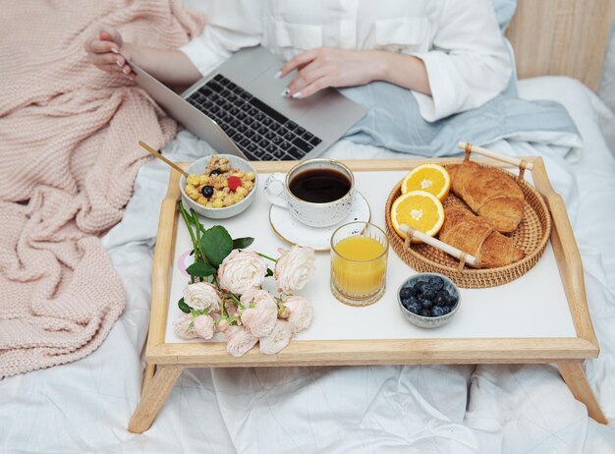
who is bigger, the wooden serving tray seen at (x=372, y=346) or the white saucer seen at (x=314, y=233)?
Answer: wooden serving tray
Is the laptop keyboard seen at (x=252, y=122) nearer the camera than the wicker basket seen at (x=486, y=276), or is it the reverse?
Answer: wicker basket
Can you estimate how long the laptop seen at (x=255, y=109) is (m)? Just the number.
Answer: 0.34
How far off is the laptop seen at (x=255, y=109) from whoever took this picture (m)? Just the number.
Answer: 1.67
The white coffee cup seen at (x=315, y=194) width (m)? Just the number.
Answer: 0.09
